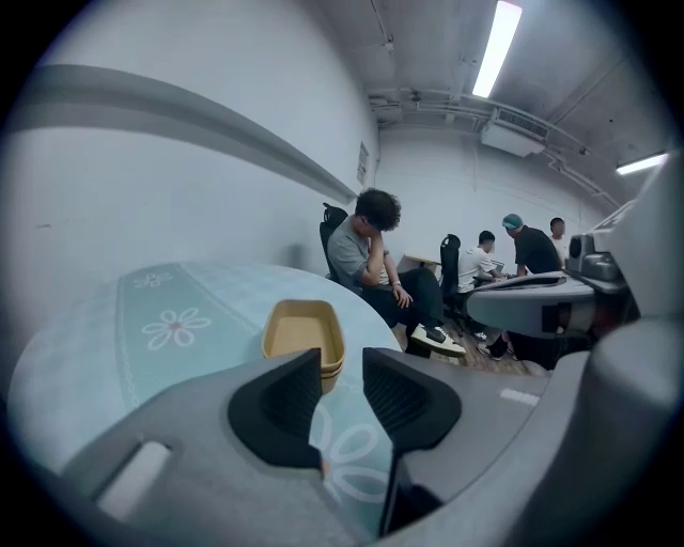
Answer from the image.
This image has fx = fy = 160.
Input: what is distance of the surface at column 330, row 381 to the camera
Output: 20.0 centimeters
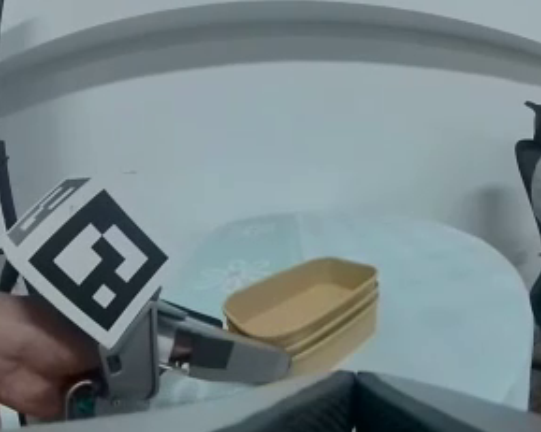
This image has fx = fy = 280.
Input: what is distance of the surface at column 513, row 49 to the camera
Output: 95.6 centimeters
